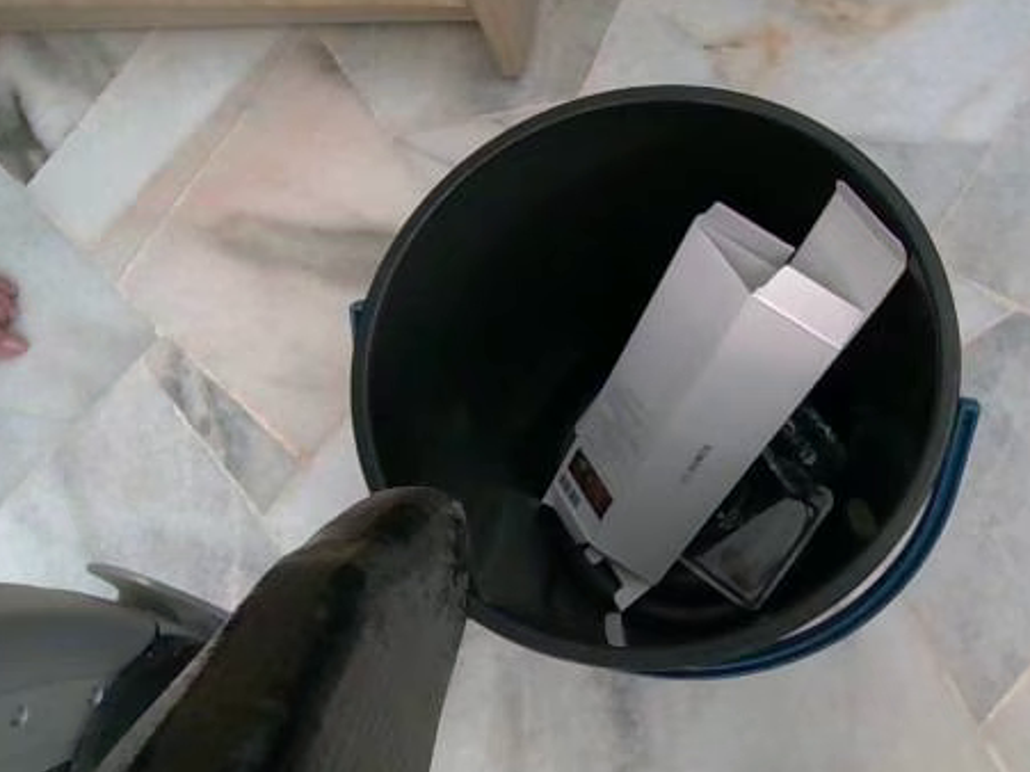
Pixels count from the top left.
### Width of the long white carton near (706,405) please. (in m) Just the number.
0.104

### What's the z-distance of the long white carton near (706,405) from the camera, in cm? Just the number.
53.8

